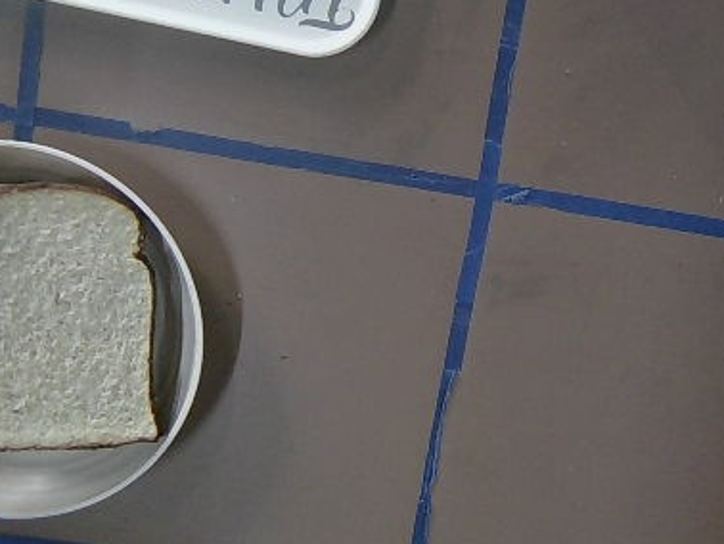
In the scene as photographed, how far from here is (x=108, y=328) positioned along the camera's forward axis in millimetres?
471

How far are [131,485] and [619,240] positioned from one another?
30.4cm

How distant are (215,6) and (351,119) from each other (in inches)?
3.54

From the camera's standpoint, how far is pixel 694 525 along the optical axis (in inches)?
19.58

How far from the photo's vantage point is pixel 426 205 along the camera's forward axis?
0.475m

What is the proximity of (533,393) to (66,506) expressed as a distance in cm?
25.8

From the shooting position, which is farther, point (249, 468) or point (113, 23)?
point (249, 468)

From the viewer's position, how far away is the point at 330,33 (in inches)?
18.11

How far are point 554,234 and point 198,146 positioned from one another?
196mm

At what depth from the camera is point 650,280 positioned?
0.474 metres

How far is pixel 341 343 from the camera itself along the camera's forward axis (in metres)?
0.493

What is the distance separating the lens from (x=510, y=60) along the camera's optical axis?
18.01 inches

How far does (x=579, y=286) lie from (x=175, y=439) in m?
0.240

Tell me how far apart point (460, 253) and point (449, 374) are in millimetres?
68

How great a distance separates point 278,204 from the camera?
1.577 ft

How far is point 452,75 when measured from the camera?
461mm

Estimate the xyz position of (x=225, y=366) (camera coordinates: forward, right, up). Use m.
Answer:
(0.501, -0.075, -0.052)

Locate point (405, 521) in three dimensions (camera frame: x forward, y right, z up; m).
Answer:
(0.509, 0.025, -0.142)

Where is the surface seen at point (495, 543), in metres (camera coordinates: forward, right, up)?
(0.508, 0.076, -0.155)

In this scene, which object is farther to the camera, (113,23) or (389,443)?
(389,443)
